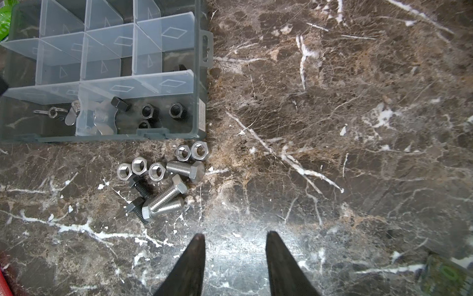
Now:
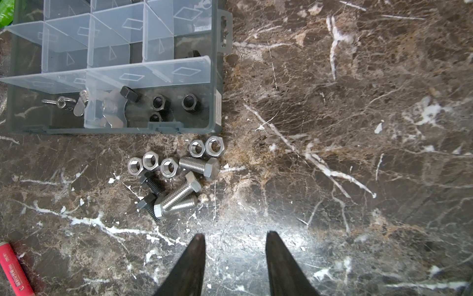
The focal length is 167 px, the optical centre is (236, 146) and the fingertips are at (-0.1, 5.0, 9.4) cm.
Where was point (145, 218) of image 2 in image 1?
[134, 222]
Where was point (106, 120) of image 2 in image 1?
[96, 129]
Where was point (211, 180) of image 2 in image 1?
[196, 182]
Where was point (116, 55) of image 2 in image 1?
[107, 68]
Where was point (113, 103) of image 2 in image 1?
[104, 112]
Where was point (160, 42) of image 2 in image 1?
[148, 57]
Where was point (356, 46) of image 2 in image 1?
[322, 61]
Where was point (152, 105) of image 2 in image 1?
[141, 114]
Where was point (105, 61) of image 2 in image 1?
[97, 74]
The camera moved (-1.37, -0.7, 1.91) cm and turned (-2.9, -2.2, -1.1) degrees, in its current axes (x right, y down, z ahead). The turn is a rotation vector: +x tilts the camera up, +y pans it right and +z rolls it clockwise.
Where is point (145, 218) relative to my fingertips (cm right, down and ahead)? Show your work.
In image 1: (134, 222)
Lens distortion: small
Without the rotation = (134, 222) rotated by (2.9, 2.2, 1.1) degrees = (143, 209)
Disparity in y = 209 - 218 = -9 px, too small to triangulate
Depth ≈ 23.2 cm
Right of the camera ≈ -12.7 cm
Down from the camera ≈ 9.4 cm
Offset = (right, down, depth) - fingertips = (-12.7, 9.4, 23.2) - (-0.1, 5.0, 9.4) = (-12.6, 4.4, 13.8) cm
Between the fingers? no
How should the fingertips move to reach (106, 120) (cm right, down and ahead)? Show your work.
In image 1: (96, 129)
Lens distortion: small
Without the rotation = (96, 129) rotated by (2.9, 2.2, 1.1) degrees = (106, 118)
Disparity in y = 118 - 120 = -2 px, too small to triangulate
Depth ≈ 20.9 cm
Right of the camera ≈ -16.4 cm
Down from the camera ≈ -3.0 cm
Offset = (right, down, depth) - fingertips = (-16.4, -3.0, 20.9) - (-0.1, 5.0, 9.4) = (-16.3, -8.0, 11.5) cm
Between the fingers? no
